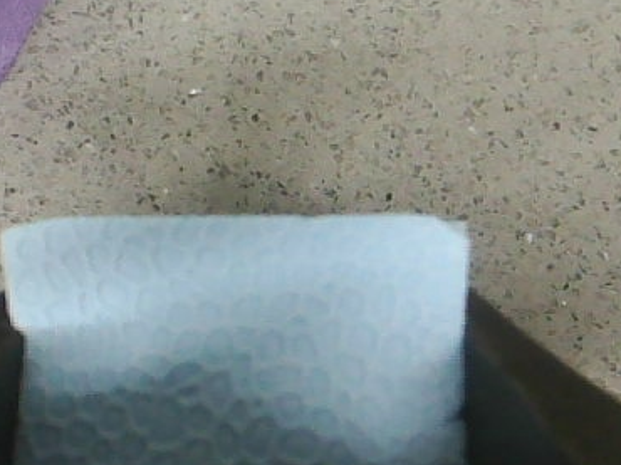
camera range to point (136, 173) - 23.5 cm
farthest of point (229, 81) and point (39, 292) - point (229, 81)
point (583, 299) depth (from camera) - 24.9 cm
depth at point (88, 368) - 9.9 cm
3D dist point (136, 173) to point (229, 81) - 4.0 cm
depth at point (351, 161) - 24.7 cm
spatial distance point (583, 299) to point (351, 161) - 7.7 cm
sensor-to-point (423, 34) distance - 26.0 cm
